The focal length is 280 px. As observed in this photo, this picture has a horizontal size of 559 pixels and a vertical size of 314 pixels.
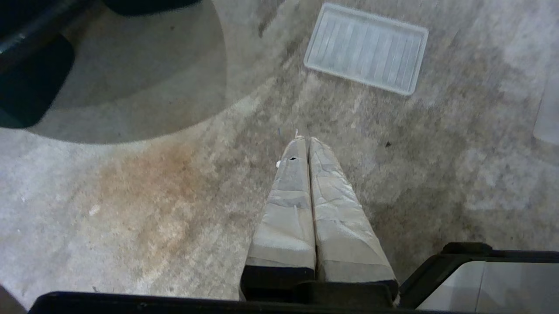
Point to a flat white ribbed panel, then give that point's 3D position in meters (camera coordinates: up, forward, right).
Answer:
(366, 49), at (0.276, 0.687, 0.212)

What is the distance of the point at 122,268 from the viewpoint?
2.008 feet

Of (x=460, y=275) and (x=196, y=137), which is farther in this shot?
(x=196, y=137)

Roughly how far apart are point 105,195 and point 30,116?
26.1cm

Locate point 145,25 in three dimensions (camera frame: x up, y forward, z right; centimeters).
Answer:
(35.3, 72.6, -34.8)

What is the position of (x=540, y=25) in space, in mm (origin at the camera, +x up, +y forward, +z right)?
(333, 684, 637)

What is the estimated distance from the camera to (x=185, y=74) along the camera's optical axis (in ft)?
2.277

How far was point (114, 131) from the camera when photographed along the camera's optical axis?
67.4 cm

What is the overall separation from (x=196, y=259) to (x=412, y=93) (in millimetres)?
621

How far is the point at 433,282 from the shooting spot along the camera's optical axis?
1.193 ft

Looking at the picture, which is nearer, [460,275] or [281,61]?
[460,275]

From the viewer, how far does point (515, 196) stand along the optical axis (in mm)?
610

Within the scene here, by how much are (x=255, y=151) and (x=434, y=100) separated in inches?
17.17

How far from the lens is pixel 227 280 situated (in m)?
0.599

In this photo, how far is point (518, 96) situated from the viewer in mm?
651

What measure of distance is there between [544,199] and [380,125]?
38.4cm

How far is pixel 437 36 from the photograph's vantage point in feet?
2.256

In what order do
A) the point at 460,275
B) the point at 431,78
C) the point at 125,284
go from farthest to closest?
the point at 431,78 → the point at 125,284 → the point at 460,275
